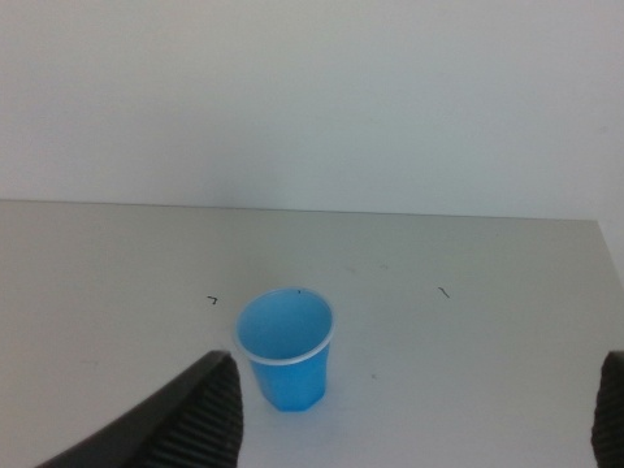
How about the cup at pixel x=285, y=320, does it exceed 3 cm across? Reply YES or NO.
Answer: YES
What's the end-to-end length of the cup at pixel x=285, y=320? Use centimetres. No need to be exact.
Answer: 9 cm or so.
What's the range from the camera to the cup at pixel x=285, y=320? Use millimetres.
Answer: 450 mm or so.
